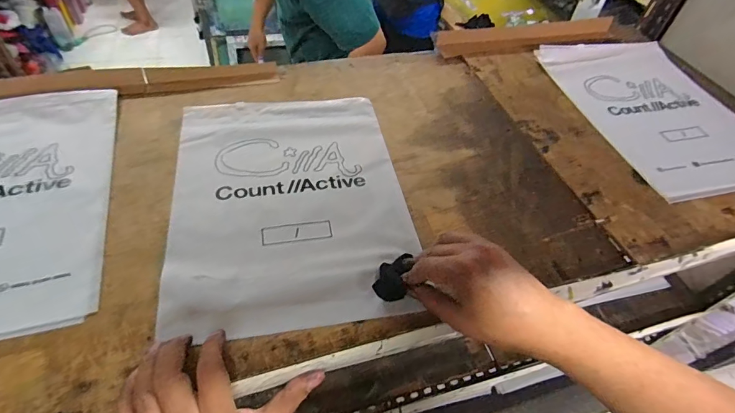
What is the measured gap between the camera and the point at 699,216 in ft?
1.657

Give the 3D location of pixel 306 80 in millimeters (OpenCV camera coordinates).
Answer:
(-96, -197, 628)

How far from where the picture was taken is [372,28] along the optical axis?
3.526 feet

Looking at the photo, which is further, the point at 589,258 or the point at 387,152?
the point at 387,152

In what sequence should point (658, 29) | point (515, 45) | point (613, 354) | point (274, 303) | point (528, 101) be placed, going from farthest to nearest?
point (658, 29) → point (515, 45) → point (528, 101) → point (274, 303) → point (613, 354)

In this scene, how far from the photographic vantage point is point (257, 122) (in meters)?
0.560

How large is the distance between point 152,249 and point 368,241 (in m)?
0.226

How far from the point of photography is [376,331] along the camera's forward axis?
0.381 m

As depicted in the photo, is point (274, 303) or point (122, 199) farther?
point (122, 199)

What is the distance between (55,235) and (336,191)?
30.1 cm

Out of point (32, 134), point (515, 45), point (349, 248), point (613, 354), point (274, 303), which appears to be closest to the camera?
point (613, 354)

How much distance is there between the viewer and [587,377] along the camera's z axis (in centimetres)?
31.5

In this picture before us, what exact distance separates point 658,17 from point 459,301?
2.831 ft

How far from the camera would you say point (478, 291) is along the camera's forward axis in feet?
1.081

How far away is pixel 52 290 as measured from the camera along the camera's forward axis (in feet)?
1.251

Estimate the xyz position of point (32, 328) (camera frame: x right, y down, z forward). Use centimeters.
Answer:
(-29.7, 10.8, 35.6)

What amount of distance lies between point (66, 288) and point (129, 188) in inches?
4.99

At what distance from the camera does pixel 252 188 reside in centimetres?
48.2

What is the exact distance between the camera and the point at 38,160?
1.590ft

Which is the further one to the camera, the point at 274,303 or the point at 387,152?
the point at 387,152

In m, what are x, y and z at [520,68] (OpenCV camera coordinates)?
(0.264, -0.240, 0.696)

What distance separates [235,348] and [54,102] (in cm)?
43.1

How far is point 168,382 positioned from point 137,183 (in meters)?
0.249
